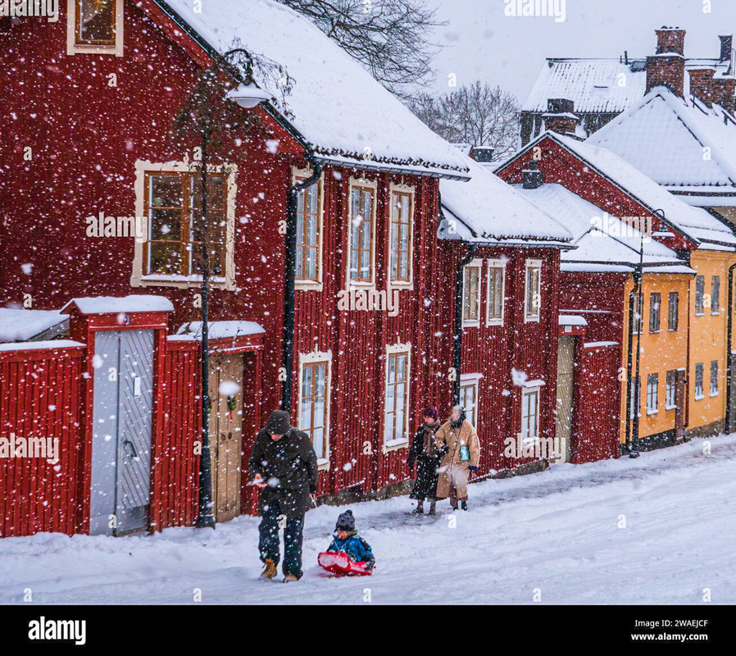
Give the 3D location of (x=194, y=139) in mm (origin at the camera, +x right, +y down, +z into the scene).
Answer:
(-2118, -2299, 14242)

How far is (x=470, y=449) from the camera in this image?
17.5m

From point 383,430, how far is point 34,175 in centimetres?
693

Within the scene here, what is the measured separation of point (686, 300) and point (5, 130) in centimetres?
2477

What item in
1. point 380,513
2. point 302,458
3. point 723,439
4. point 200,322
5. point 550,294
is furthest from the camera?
point 723,439

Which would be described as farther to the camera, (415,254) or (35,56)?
(415,254)

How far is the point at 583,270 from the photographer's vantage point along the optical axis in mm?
30109

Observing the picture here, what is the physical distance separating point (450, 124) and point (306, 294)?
5078cm

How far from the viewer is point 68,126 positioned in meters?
15.4

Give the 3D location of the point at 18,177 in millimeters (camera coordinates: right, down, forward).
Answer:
(-4644, -1998, 15484)

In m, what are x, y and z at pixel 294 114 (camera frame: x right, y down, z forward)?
(-1.00, -2.91, 15.86)

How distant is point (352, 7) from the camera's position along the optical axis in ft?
88.4

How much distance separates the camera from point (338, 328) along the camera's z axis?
1747 cm

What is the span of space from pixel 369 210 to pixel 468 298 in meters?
4.83

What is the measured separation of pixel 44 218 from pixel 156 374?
3.20m

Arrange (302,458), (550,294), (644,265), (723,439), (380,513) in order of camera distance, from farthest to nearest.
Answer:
1. (723,439)
2. (644,265)
3. (550,294)
4. (380,513)
5. (302,458)

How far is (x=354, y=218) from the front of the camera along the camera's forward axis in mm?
17828

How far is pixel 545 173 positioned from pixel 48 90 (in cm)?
2128

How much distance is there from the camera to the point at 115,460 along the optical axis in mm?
13133

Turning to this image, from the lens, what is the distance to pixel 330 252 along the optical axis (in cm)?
1712

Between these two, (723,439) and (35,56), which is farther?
(723,439)

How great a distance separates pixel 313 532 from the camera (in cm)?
1504
